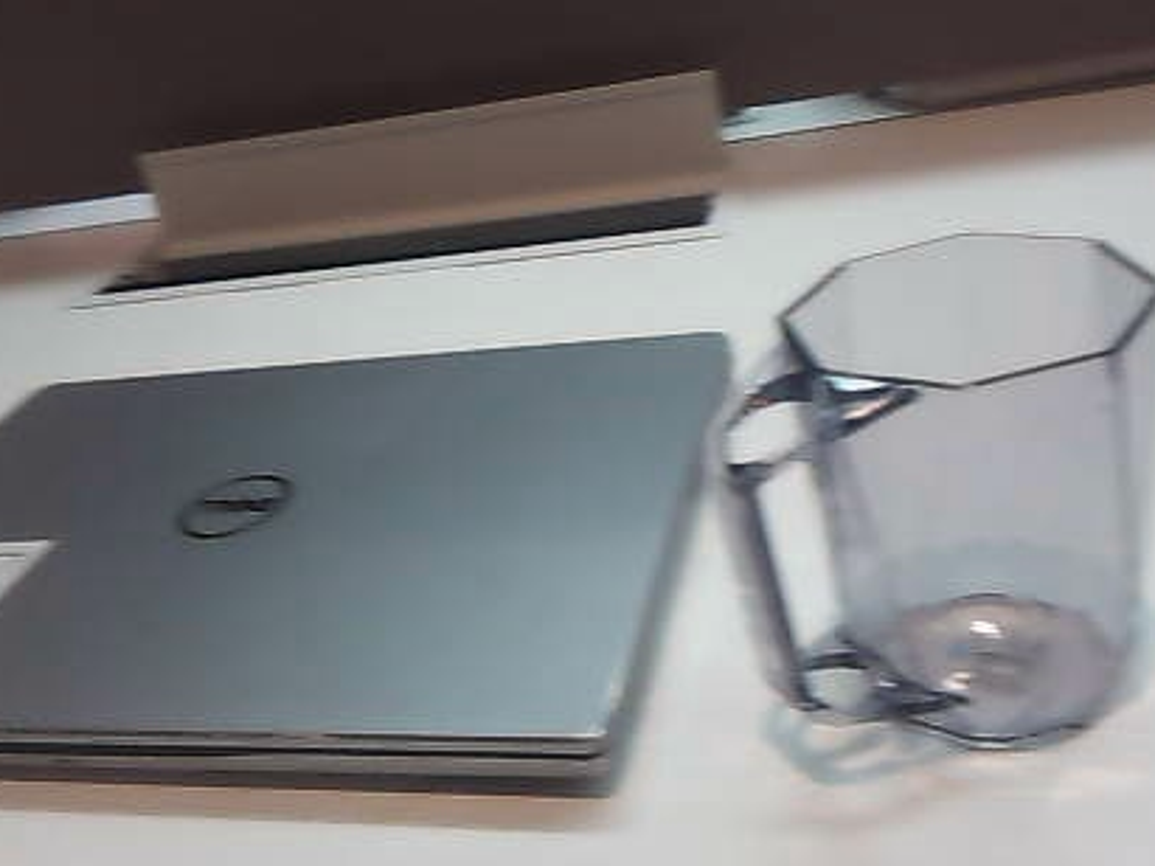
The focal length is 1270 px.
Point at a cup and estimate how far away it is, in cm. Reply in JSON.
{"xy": [976, 485], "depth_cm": 27.2}
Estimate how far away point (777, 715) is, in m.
0.334
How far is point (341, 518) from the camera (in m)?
0.426
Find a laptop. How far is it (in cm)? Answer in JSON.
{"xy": [271, 538], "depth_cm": 42.5}
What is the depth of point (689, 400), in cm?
44.9
